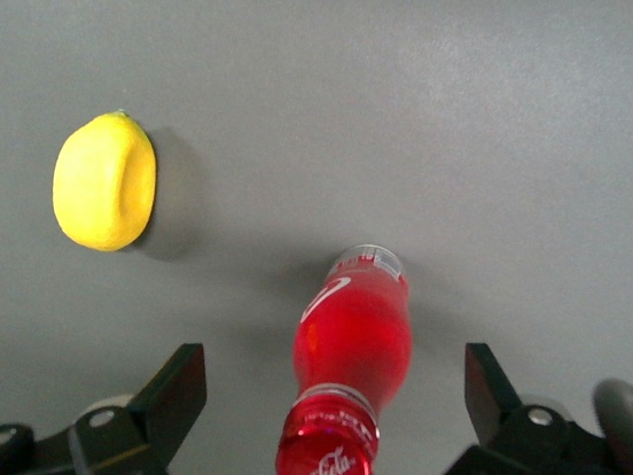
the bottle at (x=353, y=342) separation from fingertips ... 0.4 in
